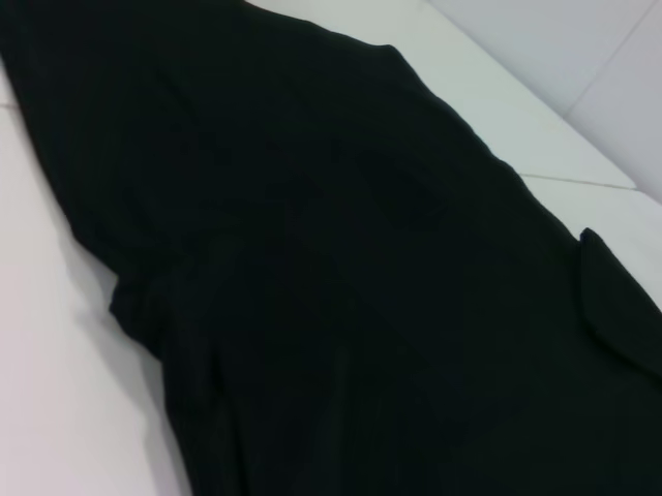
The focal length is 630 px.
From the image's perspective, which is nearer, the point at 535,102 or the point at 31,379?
the point at 31,379

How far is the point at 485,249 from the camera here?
535 millimetres

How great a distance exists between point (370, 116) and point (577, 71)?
58.4cm

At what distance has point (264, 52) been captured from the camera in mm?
620

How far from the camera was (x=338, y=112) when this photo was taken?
0.602m

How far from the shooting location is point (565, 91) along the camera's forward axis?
3.502 ft

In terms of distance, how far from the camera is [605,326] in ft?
1.726

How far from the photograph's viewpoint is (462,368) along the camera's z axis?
1.294 feet

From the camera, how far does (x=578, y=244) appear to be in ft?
2.082

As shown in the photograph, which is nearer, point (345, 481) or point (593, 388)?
point (345, 481)

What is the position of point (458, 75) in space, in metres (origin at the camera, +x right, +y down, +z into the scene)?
(0.202, -0.265, 0.953)

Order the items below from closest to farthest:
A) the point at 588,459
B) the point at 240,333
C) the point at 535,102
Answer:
the point at 240,333 < the point at 588,459 < the point at 535,102

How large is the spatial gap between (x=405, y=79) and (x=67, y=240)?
0.541 meters

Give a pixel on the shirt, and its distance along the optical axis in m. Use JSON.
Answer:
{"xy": [341, 280], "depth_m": 0.401}

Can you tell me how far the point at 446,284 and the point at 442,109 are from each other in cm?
34.7

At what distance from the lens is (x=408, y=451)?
32.0 cm

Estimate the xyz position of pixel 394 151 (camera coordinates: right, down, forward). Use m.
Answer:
(0.067, -0.095, 0.596)

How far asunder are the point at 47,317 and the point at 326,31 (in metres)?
0.558
